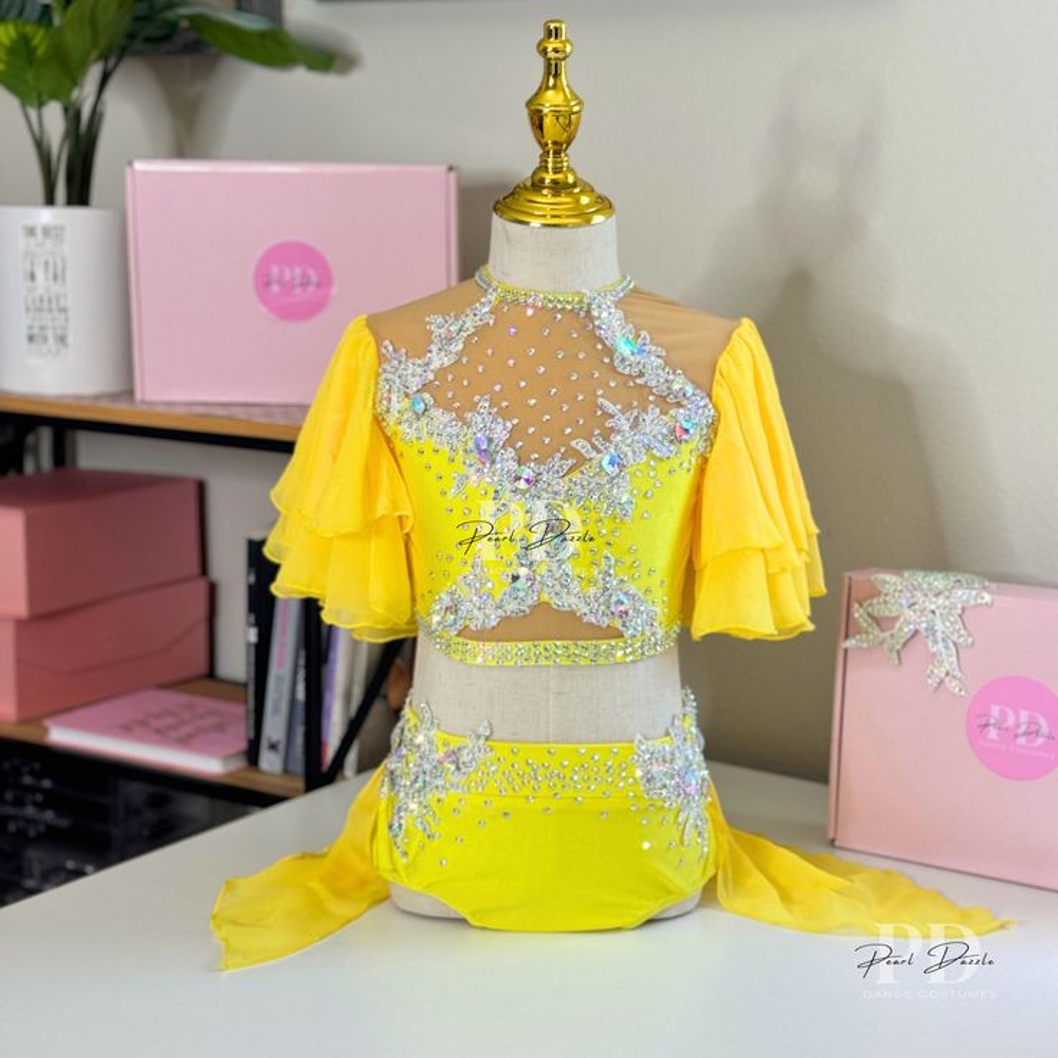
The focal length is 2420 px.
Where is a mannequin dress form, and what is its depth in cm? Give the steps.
Location: (548, 590)
Edges: (548, 22), (562, 927)
Size in the image = sqrt((562 - 548)^2 + (927 - 22)^2) = 905 px
Physical size: about 67.2 cm
Depth = focal length * physical size / size in the image = 2420 * 67.2 / 905 = 179.7 cm
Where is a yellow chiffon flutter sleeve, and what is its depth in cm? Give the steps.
Location: (345, 503)
Edges: (348, 325), (357, 636)
Size in the image = sqrt((357 - 348)^2 + (636 - 325)^2) = 311 px
Physical size: about 23.5 cm
Depth = focal length * physical size / size in the image = 2420 * 23.5 / 311 = 182.9 cm
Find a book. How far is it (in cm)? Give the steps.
Location: (258, 636)
Edges: (255, 765), (263, 529)
Size in the image = sqrt((263 - 255)^2 + (765 - 529)^2) = 236 px
Physical size: about 22.0 cm
Depth = focal length * physical size / size in the image = 2420 * 22.0 / 236 = 225.6 cm
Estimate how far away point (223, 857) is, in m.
1.970
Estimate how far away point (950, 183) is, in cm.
202.3
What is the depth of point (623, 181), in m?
2.199
